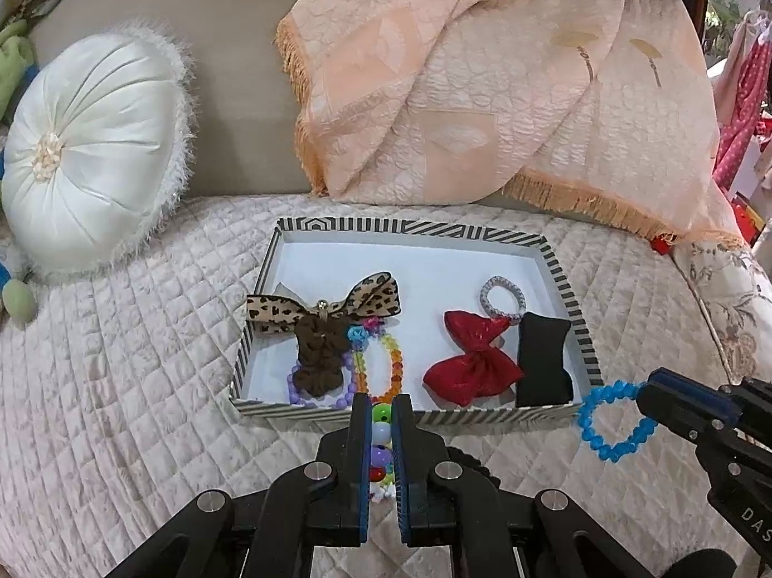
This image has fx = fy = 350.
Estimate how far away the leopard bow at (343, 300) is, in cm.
31.3
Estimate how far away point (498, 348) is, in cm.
29.8
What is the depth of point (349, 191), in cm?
46.8
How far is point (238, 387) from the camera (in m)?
0.264
